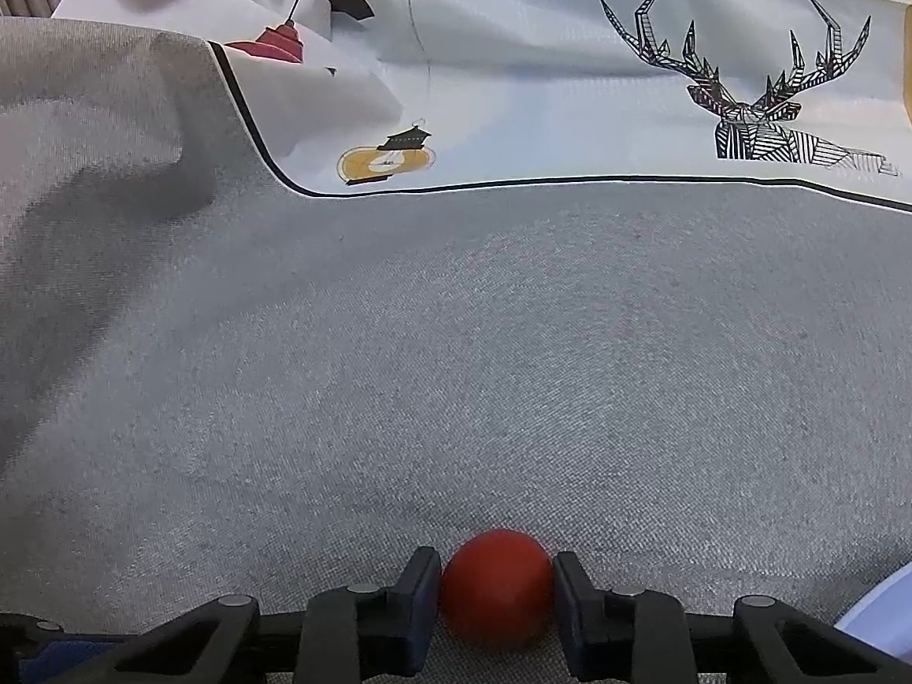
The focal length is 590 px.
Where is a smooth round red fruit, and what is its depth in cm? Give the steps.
Position in the image: (496, 585)
Opposite edges: (496, 529), (496, 649)
Apparent size = 649 - 529 = 120 px
True size ≈ 3.0 cm
Depth = focal length * true size / apparent size = 590 * 3.0 / 120 = 14.8 cm
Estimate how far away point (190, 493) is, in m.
0.20
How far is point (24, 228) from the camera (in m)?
0.18
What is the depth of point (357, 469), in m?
0.20
